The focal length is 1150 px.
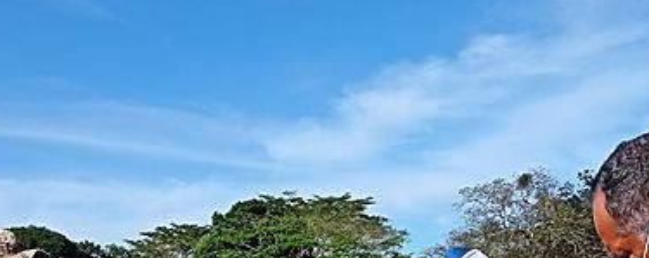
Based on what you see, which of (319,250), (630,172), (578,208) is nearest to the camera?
(630,172)

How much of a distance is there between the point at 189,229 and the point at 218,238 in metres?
6.08

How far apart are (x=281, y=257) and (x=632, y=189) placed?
48.3m

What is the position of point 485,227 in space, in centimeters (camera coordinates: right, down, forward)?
(634, 389, 4510)

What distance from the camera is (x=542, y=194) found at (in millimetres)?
44647

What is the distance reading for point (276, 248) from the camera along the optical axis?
163 feet

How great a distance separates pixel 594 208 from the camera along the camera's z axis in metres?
1.96

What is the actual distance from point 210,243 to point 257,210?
539 cm

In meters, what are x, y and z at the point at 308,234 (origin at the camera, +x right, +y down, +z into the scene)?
(-0.71, 4.81, 52.12)

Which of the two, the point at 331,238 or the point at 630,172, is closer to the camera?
the point at 630,172

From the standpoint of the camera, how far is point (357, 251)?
50.0 metres

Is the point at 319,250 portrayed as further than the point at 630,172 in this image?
Yes

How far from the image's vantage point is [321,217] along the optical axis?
176 ft

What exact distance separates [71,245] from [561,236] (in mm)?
23103

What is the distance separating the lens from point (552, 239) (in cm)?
4372

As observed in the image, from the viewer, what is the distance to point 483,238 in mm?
45023

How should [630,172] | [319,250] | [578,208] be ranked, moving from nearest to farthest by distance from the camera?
1. [630,172]
2. [578,208]
3. [319,250]

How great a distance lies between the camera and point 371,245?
50.9 meters

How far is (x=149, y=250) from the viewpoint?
55.8 meters

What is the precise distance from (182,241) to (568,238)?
67.0 feet

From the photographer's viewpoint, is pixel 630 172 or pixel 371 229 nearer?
pixel 630 172

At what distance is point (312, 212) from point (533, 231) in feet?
44.4

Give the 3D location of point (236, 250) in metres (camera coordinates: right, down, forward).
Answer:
(-3.81, 5.24, 49.44)
